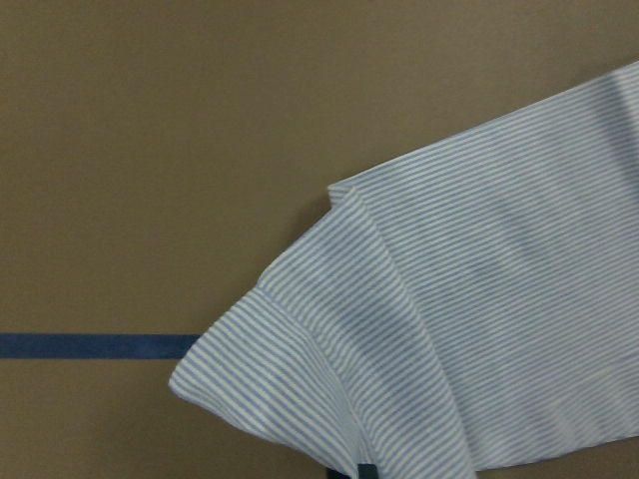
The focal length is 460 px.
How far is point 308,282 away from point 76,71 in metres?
0.129

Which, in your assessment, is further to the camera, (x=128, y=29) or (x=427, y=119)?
(x=427, y=119)

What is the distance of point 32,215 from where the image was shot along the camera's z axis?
184mm

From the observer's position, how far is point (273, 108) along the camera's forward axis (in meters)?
0.203

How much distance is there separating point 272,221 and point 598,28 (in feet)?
0.633

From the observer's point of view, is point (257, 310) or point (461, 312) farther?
point (461, 312)

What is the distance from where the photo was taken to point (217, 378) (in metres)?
0.167

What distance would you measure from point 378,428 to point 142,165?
0.474ft

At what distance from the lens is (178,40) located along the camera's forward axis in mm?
198

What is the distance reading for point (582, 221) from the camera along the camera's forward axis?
0.227 m

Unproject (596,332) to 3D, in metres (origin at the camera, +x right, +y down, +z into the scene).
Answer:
(0.134, 0.044, 0.225)

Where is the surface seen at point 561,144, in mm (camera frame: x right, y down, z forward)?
(118, -48, 227)

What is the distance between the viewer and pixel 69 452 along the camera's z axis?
0.180 m

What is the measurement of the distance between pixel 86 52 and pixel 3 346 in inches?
4.81

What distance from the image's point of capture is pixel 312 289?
0.633 ft

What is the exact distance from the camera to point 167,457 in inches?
7.30

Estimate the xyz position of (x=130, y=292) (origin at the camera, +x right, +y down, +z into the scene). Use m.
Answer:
(-0.077, 0.021, 0.188)

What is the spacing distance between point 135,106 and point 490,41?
0.167 metres

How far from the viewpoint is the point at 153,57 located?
0.195 meters

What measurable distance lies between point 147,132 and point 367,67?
0.332 feet

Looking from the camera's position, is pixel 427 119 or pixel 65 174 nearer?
pixel 65 174
